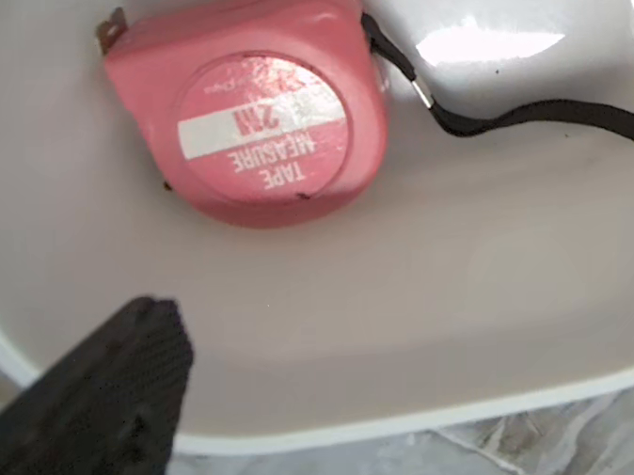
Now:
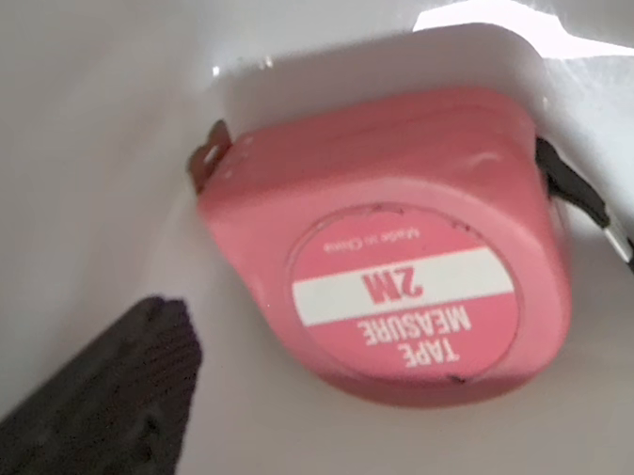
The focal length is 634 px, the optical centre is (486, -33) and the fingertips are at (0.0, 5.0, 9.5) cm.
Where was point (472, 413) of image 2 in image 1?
[316, 228]
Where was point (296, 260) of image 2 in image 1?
[181, 102]
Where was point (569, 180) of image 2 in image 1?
[387, 45]
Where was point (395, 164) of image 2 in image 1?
[257, 22]
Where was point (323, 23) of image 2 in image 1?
out of view
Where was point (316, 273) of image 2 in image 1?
[196, 112]
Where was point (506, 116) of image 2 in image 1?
out of view
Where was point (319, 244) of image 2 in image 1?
[199, 87]
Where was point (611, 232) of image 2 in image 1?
[419, 87]
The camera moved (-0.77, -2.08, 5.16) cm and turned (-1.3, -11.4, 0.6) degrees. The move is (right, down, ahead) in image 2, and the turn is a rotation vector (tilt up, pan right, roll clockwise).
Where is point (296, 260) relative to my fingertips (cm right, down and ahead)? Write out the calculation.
Match in image 1: (181, 102)
Lens distortion: small
With the camera's turn undone = (181, 102) rotated by (1.3, 11.4, -0.6) degrees = (327, 80)
Shift in y = 80 - 260 = -180 px
Pixels from centre = 80 - (-33) = 113 px
Depth = (focal length · move down - pixels from centre · move ahead) / shift = (634 · (-2.08) - 113 · 5.16) / (-180) = (-1318.72 - 583.08) / (-180) = -1901.8 / (-180) = 10.6 cm
Right of the camera ≈ -3.2 cm
Down from the camera ≈ 4.6 cm
Offset = (right, down, depth) - fingertips = (-3.2, 4.6, 10.6) - (0.0, 5.0, 9.5) = (-3.2, -0.4, 1.1) cm
Between the fingers? maybe
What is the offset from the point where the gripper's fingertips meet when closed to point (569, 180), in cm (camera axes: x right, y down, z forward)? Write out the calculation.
Match in image 1: (387, 45)
Lens distortion: small
With the camera's turn undone = (387, 45) rotated by (1.3, 11.4, -0.6) degrees = (515, 30)
Shift in y = 30 - 180 = -150 px
Pixels from centre = 30 - (-33) = 63 px
Depth = (focal length · move down - pixels from centre · move ahead) / shift = (634 · (-2.08) - 63 · 5.16) / (-150) = (-1318.72 - 325.08) / (-150) = -1643.8 / (-150) = 11.0 cm
Right of the camera ≈ 1.4 cm
Down from the camera ≈ 3.4 cm
Offset = (right, down, depth) - fingertips = (1.4, 3.4, 11.0) - (0.0, 5.0, 9.5) = (1.4, -1.6, 1.5) cm
Between the fingers? no
